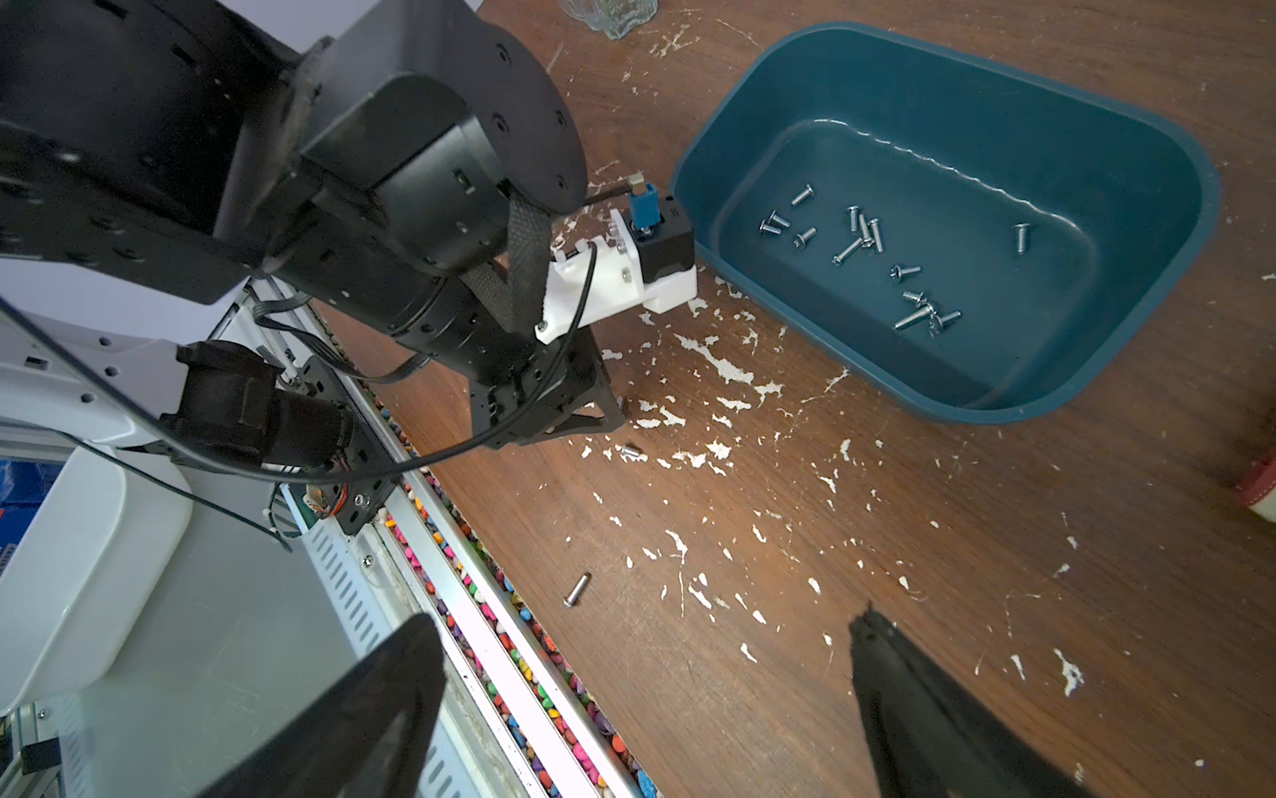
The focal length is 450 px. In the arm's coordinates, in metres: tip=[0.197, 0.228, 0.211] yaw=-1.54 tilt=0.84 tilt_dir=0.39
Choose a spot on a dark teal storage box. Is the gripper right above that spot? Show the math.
Dark teal storage box: pixel (967, 147)
Spot straight below the gripper: (762, 577)
Gap right in the picture ≈ 0.143 m
Gap up in the picture ≈ 0.238 m
Picture right, in the arm's axes = (cos(yaw), sin(yaw)) = (cos(-1.54), sin(-1.54)) = (0.031, -1.000)
Picture up, in the arm's axes = (-sin(yaw), cos(yaw)) = (1.000, 0.031)
Move = gap right * picture right + gap up * picture up = 0.143 * (0.031, -1.000) + 0.238 * (1.000, 0.031) = (0.242, -0.136) m
New position = tip + move = (0.197, 0.228) + (0.242, -0.136) = (0.439, 0.092) m
Length of the move = sqrt(0.242^2 + (-0.136)^2) = 0.278 m
Lined up (within 0.02 m)? 0.278 >= 0.02, so no
